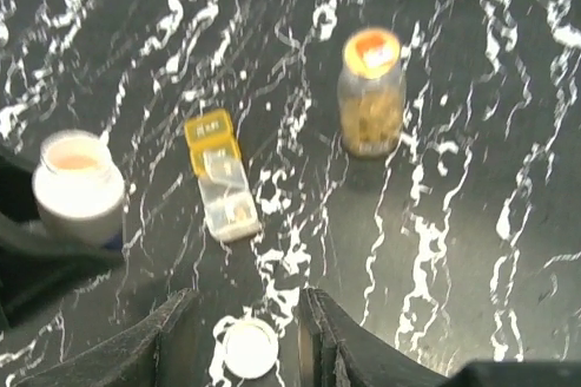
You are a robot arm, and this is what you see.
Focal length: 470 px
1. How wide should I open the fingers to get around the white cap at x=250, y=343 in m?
Approximately 0.042 metres
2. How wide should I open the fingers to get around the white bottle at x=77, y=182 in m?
Approximately 0.050 metres
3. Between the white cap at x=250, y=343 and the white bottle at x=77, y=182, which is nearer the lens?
The white bottle
